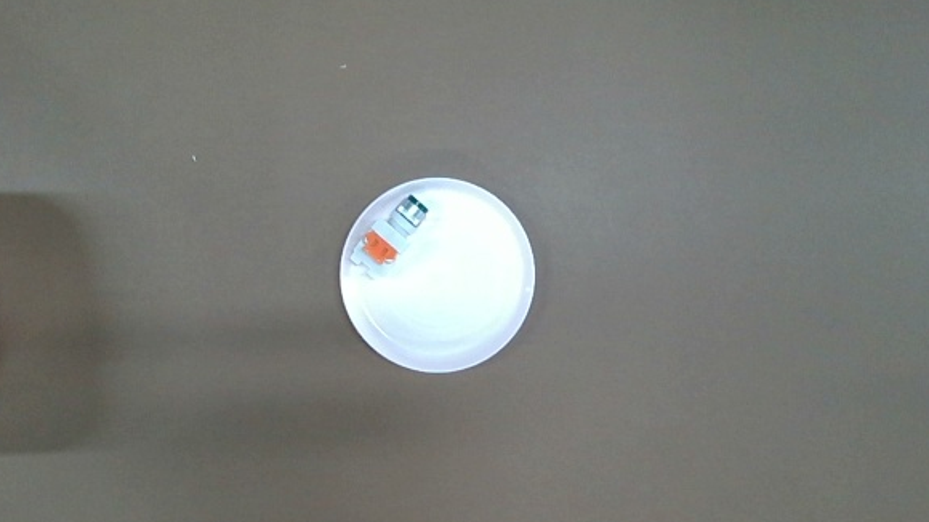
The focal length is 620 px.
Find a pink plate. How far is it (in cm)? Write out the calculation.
Pixel: (463, 308)
Endpoints: (349, 231), (524, 319)
Apparent size = sqrt((524 - 349)^2 + (319 - 231)^2) = 196 px
Physical size: about 18.5 cm
Depth = focal length * physical size / apparent size = 620 * 18.5 / 196 = 58.5 cm
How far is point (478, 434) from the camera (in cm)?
62.0
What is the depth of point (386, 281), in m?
0.60
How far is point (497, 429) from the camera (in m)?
0.62
